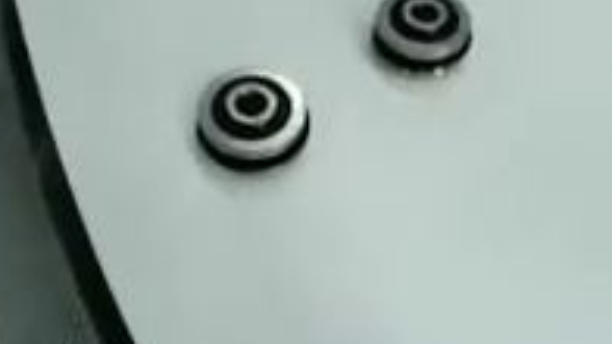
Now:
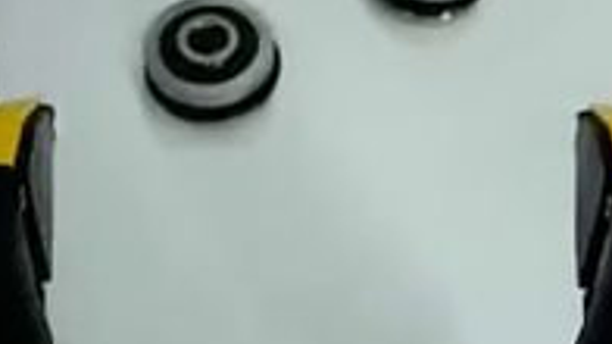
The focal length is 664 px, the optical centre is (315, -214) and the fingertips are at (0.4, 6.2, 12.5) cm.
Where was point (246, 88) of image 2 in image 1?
[284, 143]
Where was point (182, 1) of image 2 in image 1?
[226, 72]
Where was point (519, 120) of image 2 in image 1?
[510, 154]
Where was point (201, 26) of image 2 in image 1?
[245, 93]
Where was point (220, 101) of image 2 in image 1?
[262, 154]
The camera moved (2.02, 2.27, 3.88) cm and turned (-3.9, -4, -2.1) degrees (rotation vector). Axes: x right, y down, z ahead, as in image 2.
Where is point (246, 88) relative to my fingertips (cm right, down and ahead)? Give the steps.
Same point in image 1: (284, 143)
Lens distortion: large, but it has little effect on this depth
Without the rotation = (284, 143) rotated by (3.9, 4, 2.1) degrees = (319, 86)
Disparity in x = 319 - 246 = 73 px
Pixels from centre = 319 - 315 = 4 px
Depth = (focal length × move right - pixels from centre × move ahead) / disparity = (664 × 2.02 - 4 × 3.88) / 73 = (1341.28 - 15.52) / 73 = 1325.76 / 73 = 18.2 cm
Right of the camera ≈ -2.0 cm
Down from the camera ≈ 8.9 cm
Offset = (right, down, depth) - fingertips = (-2.0, 8.9, 18.2) - (0.4, 6.2, 12.5) = (-2.4, 2.7, 5.7) cm
Would the fingertips close on that exact spot? no
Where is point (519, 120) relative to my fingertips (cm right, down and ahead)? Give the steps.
Same point in image 1: (510, 154)
Lens distortion: too large to triangulate
Depth ≈ 18.7 cm
Right of the camera ≈ 6.6 cm
Down from the camera ≈ 10.7 cm
Offset = (right, down, depth) - fingertips = (6.6, 10.7, 18.7) - (0.4, 6.2, 12.5) = (6.2, 4.5, 6.2) cm
Would the fingertips close on that exact spot? no
